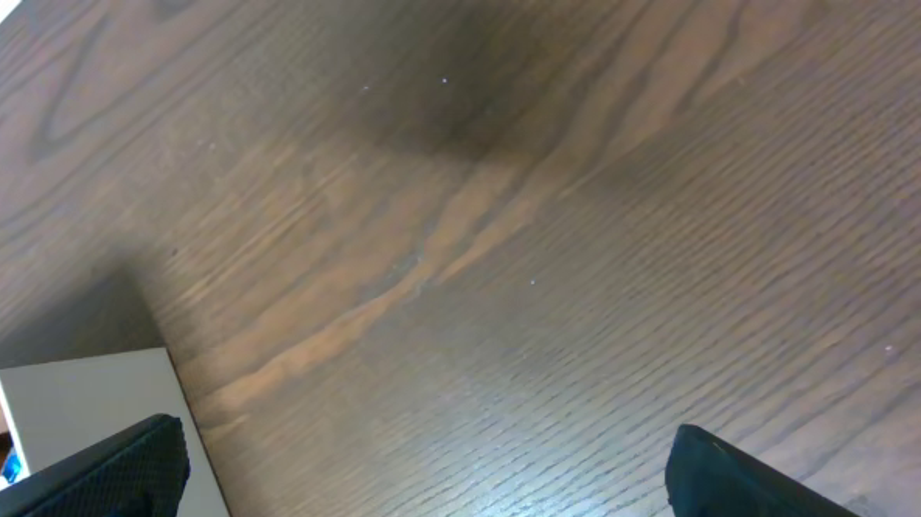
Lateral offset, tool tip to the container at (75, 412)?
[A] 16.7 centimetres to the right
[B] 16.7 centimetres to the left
[B] 16.7 centimetres to the left
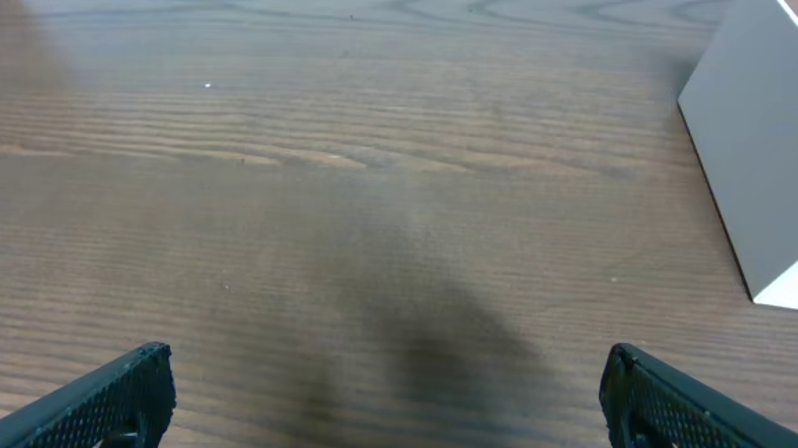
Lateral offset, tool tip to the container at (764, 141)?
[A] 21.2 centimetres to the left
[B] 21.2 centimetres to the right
[B] 21.2 centimetres to the right
